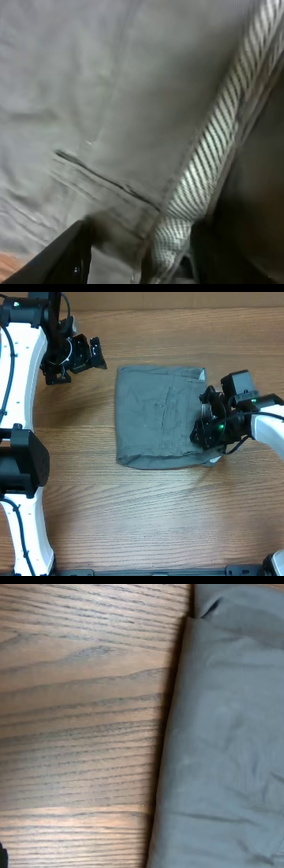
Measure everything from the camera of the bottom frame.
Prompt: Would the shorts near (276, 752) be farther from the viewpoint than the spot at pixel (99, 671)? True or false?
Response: True

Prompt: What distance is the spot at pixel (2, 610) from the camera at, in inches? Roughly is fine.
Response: 8 in

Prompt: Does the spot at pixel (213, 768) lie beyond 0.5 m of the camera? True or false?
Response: False

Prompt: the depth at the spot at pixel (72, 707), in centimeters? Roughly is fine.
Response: 22 cm

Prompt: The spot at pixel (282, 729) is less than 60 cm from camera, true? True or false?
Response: True

